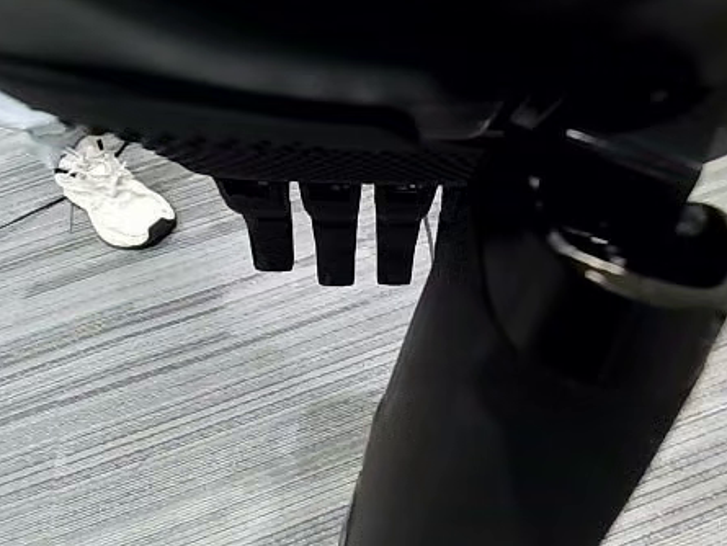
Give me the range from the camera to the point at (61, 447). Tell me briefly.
Around 26 in.
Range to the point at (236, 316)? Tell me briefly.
28 in.
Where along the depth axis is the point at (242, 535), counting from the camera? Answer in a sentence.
It's 23 in away.
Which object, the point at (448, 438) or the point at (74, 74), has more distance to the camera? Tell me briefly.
The point at (448, 438).
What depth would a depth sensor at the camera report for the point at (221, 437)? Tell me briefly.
Depth: 25 in.
